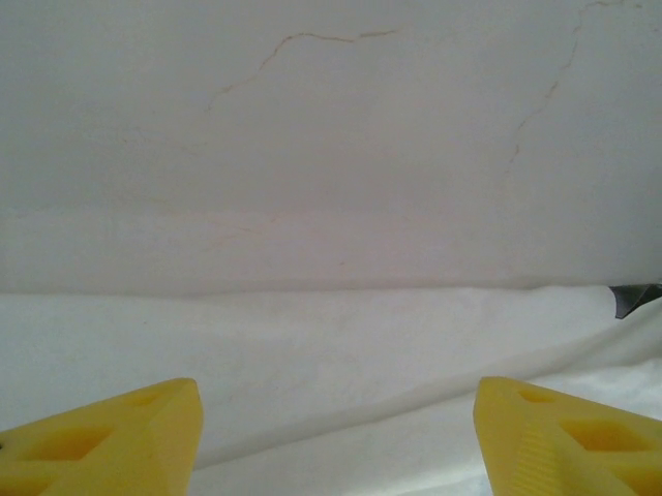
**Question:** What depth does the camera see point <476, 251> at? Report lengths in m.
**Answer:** 0.239

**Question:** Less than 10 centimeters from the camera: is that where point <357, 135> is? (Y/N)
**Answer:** N

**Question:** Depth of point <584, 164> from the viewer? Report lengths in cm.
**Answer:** 27.8

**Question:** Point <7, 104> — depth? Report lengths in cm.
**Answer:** 17.6

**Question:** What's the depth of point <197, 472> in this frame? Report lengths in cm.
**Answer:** 17.5

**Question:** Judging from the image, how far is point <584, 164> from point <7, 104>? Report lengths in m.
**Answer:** 0.332

